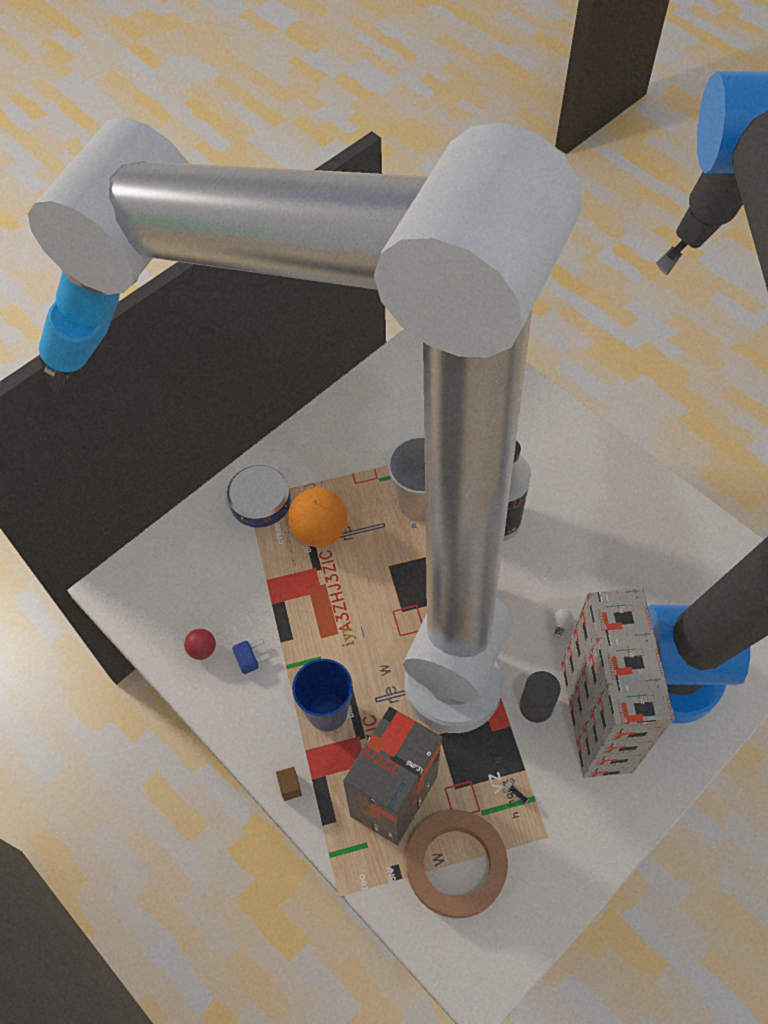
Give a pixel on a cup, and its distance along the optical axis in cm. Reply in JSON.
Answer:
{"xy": [323, 693], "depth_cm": 124.6}

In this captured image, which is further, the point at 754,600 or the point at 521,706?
the point at 521,706

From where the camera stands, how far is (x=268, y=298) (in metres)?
1.489

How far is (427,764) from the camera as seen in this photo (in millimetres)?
1058

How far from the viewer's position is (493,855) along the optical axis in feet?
3.709

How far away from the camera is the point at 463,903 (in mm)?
1106

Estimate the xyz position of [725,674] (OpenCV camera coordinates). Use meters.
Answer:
(0.385, 0.183, 1.123)

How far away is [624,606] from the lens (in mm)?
1074

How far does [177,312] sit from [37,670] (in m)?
0.921

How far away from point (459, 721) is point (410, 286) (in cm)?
73.0

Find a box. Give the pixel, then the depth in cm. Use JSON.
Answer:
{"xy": [615, 683], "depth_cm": 103.2}

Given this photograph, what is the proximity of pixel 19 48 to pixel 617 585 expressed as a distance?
8.348 feet

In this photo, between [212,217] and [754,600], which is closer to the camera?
[212,217]

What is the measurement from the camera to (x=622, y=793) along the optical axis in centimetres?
118.6

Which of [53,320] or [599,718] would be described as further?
[599,718]

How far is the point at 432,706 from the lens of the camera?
1207 mm

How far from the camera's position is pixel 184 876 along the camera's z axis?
1758 mm

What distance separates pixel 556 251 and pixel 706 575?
843mm

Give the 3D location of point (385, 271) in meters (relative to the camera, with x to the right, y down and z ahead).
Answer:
(0.001, -0.139, 0.578)
